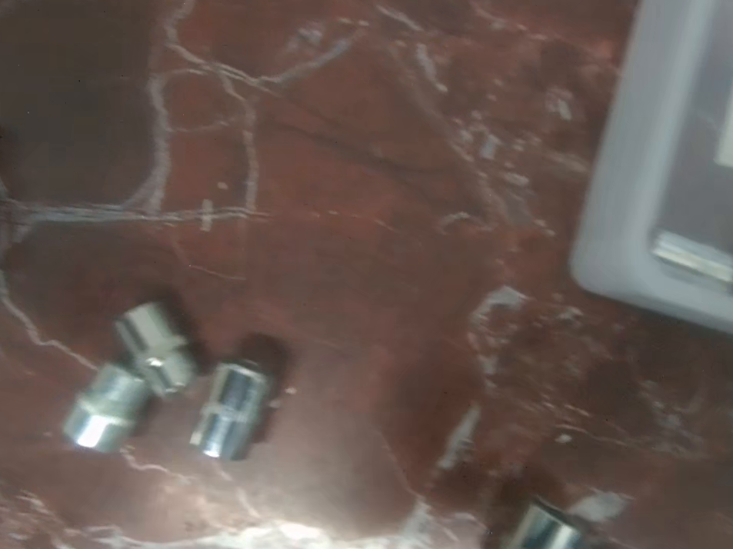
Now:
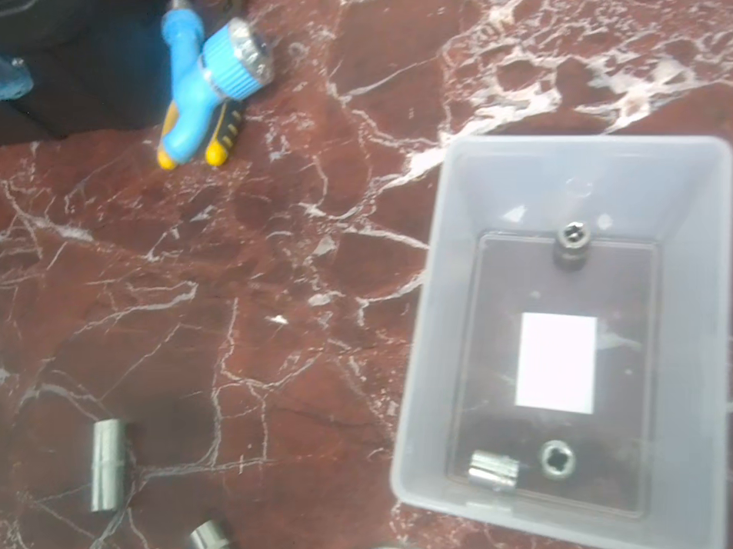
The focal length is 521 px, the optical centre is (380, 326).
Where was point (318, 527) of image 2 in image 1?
[343, 330]
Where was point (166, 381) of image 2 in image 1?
[58, 50]
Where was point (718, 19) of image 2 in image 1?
out of view
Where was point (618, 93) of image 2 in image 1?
out of view
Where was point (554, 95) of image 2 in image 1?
out of view
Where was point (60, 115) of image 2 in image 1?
out of view
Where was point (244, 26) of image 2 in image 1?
out of view
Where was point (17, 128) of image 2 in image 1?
out of view
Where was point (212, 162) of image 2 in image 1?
out of view
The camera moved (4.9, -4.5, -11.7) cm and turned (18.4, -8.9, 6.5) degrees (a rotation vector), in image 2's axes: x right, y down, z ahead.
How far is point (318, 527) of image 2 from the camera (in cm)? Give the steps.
In image 1: (343, 330)
Lens distortion: small, but non-square pixels can throw off triangulation
Depth by eye ≈ 27.0 cm
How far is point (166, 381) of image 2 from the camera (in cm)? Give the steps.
In image 1: (58, 50)
Lens distortion: small, but non-square pixels can throw off triangulation
Depth by eye ≈ 31.8 cm
